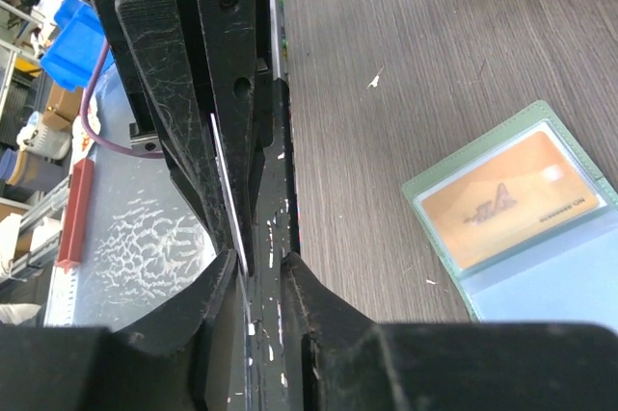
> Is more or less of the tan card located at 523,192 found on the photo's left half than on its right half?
less
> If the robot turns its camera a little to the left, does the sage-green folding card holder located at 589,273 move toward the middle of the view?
no
